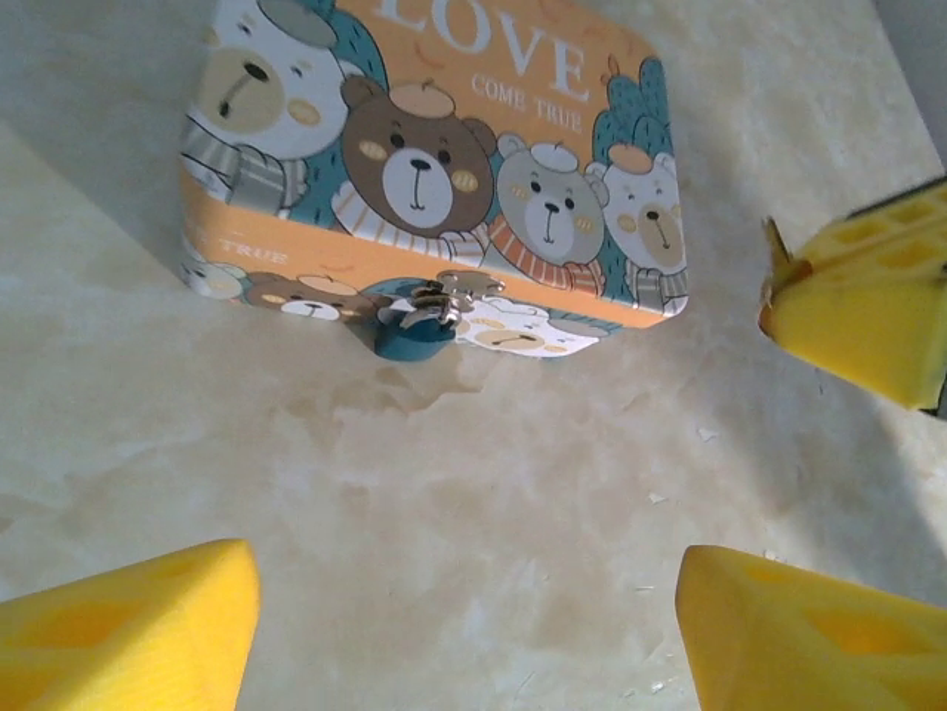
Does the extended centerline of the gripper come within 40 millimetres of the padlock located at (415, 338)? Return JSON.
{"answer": true}
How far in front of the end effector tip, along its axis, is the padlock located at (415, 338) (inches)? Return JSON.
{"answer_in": 5.0}
